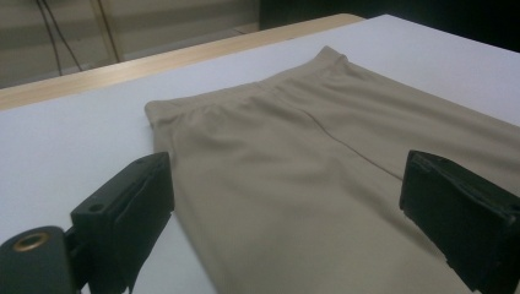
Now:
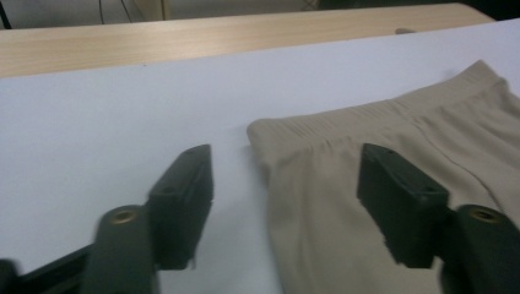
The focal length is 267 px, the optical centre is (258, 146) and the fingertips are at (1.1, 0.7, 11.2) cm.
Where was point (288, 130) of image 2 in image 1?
[171, 104]
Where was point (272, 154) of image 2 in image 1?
[156, 117]
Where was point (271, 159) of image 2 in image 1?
[154, 120]
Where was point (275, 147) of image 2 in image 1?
[159, 114]
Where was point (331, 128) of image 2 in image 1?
[203, 100]
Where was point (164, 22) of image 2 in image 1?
[107, 66]
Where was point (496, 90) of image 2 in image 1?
[340, 62]
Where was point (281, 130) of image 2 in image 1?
[166, 105]
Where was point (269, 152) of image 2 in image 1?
[154, 117]
